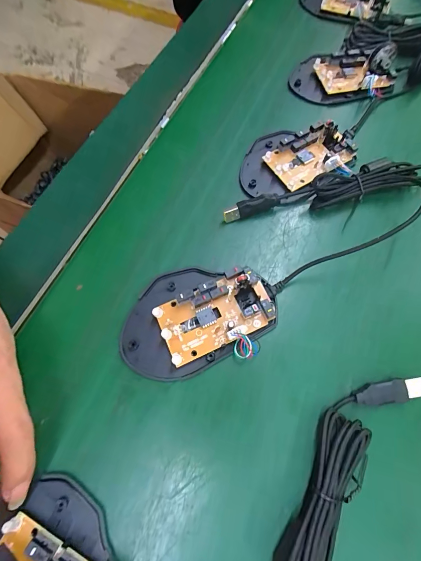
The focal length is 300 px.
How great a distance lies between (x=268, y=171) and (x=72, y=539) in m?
0.288

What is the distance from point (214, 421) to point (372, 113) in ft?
1.044

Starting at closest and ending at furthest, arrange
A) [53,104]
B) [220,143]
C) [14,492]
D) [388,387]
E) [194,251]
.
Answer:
[14,492], [388,387], [194,251], [220,143], [53,104]

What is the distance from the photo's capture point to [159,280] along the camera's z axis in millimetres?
228

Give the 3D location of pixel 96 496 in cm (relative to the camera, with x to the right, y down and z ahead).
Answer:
(-6.6, 12.6, 18.2)

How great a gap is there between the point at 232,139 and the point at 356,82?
0.142 m

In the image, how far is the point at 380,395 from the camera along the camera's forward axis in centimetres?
19.1

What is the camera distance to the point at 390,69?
0.936 ft

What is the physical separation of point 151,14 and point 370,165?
1953mm

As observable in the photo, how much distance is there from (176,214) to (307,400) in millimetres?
177

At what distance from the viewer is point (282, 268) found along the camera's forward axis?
0.762 ft

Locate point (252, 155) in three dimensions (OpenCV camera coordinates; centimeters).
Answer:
(3.9, -11.5, 27.1)

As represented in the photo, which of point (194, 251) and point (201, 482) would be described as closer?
point (201, 482)

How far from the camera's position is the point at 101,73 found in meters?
1.547

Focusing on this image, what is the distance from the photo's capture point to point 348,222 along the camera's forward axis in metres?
0.250

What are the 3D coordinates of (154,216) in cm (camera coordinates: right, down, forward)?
(-4.7, -5.6, 26.0)

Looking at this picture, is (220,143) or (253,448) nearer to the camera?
(253,448)

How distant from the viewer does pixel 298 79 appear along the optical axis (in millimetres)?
303

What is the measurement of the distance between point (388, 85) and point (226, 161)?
19.0 centimetres

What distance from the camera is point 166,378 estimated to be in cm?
20.5

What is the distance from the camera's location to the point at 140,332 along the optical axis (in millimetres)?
216

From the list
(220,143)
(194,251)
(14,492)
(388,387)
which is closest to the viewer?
(14,492)
